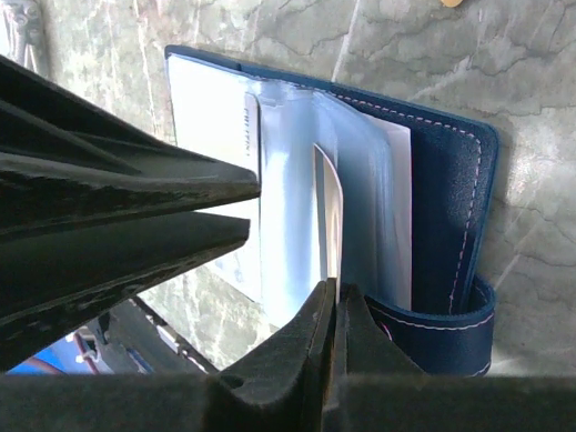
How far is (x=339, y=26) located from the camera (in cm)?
14.2

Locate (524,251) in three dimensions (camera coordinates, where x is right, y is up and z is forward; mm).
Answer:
(60, -9, 115)

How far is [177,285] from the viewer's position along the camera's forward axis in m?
0.308

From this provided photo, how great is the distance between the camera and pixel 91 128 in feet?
0.459

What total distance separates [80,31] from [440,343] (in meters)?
0.276

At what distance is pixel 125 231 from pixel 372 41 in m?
0.086

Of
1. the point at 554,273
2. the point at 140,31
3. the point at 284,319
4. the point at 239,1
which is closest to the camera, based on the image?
the point at 554,273

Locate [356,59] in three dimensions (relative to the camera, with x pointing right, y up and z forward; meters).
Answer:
(0.020, 0.046, 0.140)

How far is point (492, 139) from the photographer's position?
10.8 cm

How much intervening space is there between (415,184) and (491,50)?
39 millimetres

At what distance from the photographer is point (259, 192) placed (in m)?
0.145

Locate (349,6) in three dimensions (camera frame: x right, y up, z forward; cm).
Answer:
(1.8, 5.9, 13.7)

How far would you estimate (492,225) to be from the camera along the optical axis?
120mm

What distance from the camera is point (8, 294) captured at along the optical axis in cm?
10.9

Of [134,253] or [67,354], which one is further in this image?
[67,354]

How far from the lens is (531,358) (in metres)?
0.122

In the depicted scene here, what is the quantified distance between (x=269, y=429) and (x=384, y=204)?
9.9 cm

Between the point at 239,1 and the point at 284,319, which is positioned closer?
the point at 239,1

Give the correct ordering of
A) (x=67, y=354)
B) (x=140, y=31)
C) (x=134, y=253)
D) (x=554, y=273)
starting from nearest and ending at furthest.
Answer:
(x=554, y=273) → (x=134, y=253) → (x=140, y=31) → (x=67, y=354)

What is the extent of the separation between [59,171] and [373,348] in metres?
0.070

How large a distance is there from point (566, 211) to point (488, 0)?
51mm

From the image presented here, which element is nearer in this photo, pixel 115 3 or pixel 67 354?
pixel 115 3

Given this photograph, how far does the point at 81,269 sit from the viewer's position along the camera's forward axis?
12.1 centimetres
